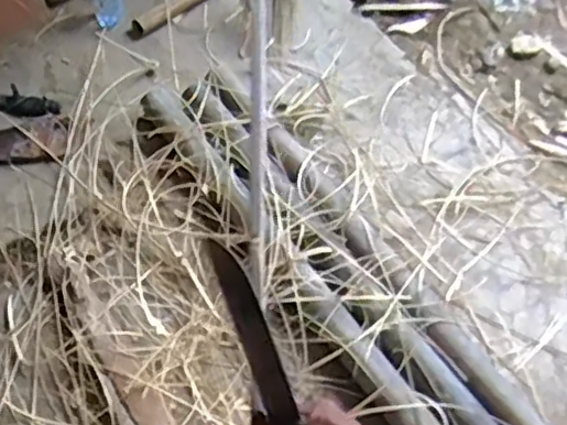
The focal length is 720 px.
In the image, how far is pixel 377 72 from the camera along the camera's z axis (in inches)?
68.32

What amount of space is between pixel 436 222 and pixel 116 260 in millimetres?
656

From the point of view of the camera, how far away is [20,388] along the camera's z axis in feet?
4.122

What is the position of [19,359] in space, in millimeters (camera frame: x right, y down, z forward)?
(-495, 276, 1290)

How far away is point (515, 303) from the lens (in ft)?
4.766

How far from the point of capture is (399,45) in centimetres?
180.1

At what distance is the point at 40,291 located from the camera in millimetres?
1363

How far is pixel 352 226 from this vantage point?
141.2cm

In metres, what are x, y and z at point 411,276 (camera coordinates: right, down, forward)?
(0.235, 0.122, 1.370)

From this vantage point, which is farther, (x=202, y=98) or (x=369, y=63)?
(x=369, y=63)

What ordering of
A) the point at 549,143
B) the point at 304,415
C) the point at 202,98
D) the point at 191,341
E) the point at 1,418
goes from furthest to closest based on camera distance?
the point at 549,143
the point at 202,98
the point at 191,341
the point at 1,418
the point at 304,415

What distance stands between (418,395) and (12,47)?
1.130 m

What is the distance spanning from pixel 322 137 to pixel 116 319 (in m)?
0.586

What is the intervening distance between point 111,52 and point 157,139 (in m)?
0.259

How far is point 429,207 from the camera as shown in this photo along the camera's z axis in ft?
5.088

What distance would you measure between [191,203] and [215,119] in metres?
0.194

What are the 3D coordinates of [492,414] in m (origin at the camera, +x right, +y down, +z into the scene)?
(0.358, 0.350, 1.274)

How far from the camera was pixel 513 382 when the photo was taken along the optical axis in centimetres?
136.9

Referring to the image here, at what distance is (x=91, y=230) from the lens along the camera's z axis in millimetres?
1429

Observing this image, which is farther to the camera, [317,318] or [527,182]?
[527,182]

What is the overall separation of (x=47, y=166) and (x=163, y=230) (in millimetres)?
290

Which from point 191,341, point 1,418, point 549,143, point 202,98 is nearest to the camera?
point 1,418

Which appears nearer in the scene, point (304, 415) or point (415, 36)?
point (304, 415)
